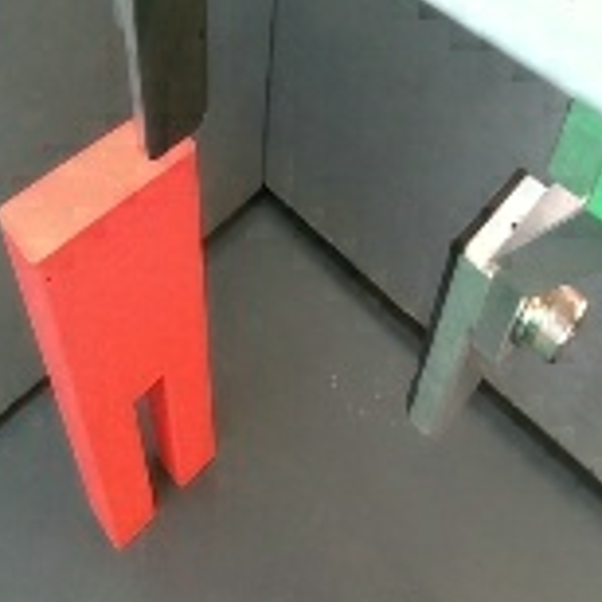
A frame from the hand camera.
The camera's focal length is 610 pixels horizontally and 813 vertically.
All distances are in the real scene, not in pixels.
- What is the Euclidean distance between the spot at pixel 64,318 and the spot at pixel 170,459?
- About 11.6 centimeters
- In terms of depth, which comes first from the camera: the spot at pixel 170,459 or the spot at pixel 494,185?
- The spot at pixel 170,459
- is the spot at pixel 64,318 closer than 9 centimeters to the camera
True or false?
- False
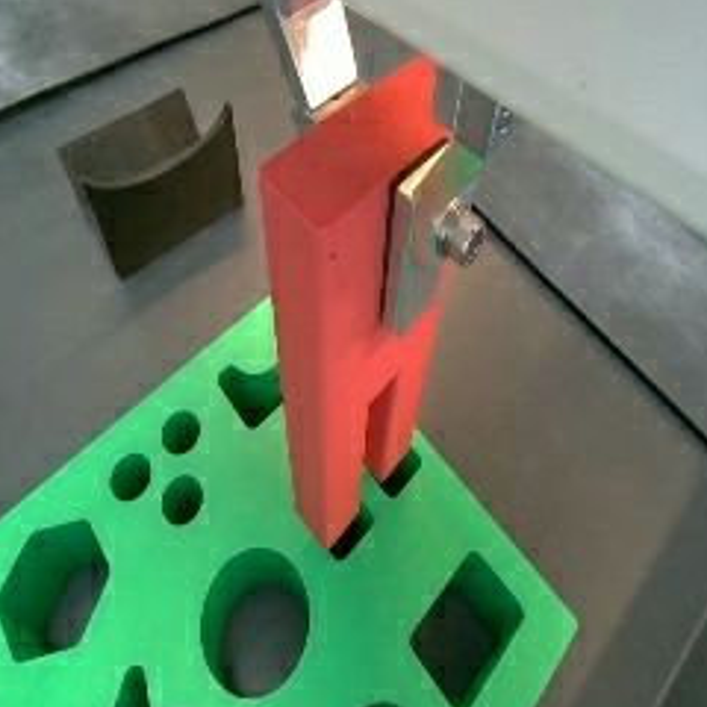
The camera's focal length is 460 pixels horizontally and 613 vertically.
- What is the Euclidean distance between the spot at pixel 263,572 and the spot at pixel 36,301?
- About 26.0 centimeters
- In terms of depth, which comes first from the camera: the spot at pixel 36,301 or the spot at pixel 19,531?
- The spot at pixel 19,531
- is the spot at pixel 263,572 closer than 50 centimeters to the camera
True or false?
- True
